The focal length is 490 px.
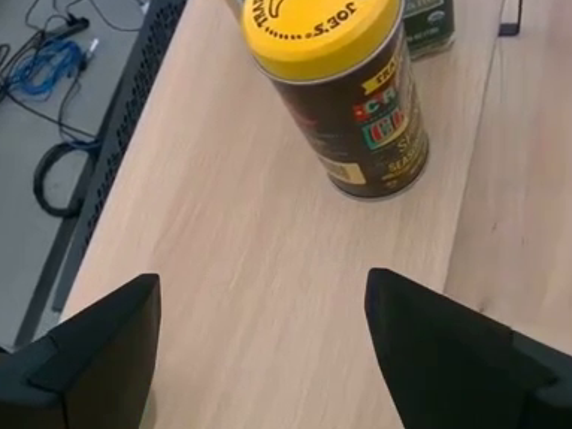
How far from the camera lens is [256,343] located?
0.23 meters

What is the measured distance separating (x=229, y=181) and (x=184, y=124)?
0.177ft

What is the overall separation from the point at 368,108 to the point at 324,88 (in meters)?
0.02

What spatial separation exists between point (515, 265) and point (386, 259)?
0.16 metres

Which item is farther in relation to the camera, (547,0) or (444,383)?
(547,0)

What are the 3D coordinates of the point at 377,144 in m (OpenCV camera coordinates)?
(0.034, -0.027, 0.188)

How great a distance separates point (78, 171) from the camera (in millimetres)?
1594

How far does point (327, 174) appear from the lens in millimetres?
231

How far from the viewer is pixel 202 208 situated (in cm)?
26.3

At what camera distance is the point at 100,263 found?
0.27m

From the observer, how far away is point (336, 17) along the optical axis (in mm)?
139

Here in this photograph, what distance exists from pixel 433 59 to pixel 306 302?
13.6 centimetres

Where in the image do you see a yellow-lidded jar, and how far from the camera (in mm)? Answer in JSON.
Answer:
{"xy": [339, 63], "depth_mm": 144}

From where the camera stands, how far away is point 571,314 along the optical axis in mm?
323

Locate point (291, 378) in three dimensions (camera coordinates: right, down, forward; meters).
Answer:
(0.002, 0.072, 0.215)

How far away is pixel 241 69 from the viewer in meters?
0.29

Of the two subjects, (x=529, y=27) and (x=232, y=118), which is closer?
(x=232, y=118)

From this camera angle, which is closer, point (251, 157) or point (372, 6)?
point (372, 6)
